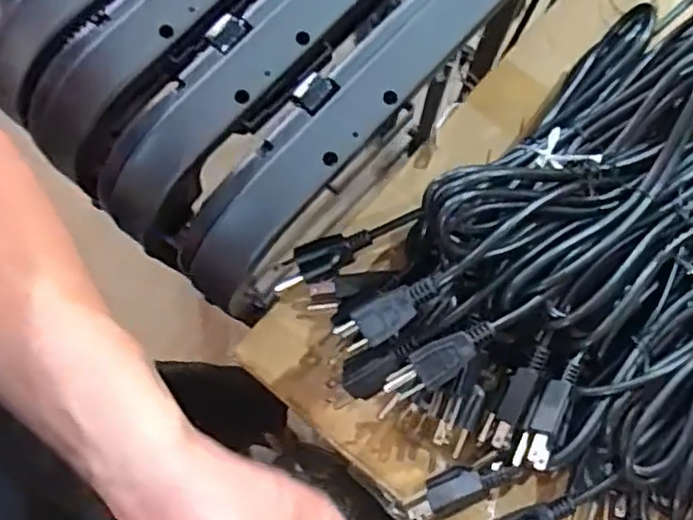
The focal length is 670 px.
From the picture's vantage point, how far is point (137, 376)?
38.2 cm

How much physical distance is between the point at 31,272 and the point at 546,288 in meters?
0.275

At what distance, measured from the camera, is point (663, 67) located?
41.9 centimetres

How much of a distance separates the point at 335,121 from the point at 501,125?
160 millimetres

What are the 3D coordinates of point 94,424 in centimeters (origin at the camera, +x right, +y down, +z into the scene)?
(-12.0, 8.3, 36.8)

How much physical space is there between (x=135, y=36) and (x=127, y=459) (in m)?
0.248

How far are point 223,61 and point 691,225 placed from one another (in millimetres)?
299

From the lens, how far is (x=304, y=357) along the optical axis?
470 millimetres

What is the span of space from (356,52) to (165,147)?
12.4 cm

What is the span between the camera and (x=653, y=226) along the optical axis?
15.66 inches

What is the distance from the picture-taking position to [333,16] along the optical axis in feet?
1.419

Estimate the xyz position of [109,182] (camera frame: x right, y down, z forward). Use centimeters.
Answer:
(-13.2, -4.4, 44.4)

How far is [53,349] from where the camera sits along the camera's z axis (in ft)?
1.251

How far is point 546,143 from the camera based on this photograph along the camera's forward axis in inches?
16.90

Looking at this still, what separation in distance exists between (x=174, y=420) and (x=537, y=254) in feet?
0.724

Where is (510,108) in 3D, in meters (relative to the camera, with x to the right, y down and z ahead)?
(0.126, -0.114, 0.502)

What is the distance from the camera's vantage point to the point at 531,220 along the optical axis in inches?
15.37

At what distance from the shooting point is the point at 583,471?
1.293 ft
